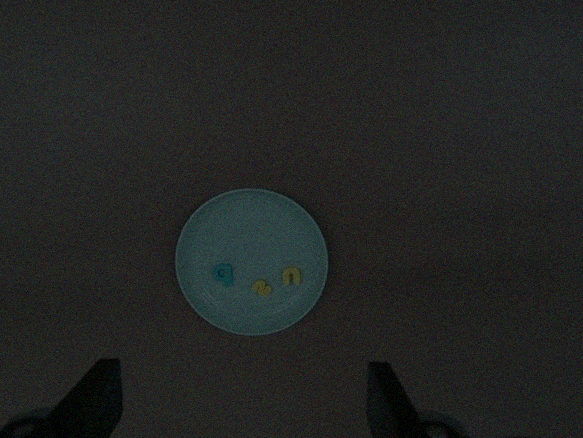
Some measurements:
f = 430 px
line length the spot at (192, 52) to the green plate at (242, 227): 23 cm
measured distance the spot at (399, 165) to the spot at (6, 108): 51 cm
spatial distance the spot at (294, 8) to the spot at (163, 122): 21 cm
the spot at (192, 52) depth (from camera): 52 cm
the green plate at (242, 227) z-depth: 56 cm
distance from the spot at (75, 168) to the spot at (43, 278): 16 cm
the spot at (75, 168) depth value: 54 cm
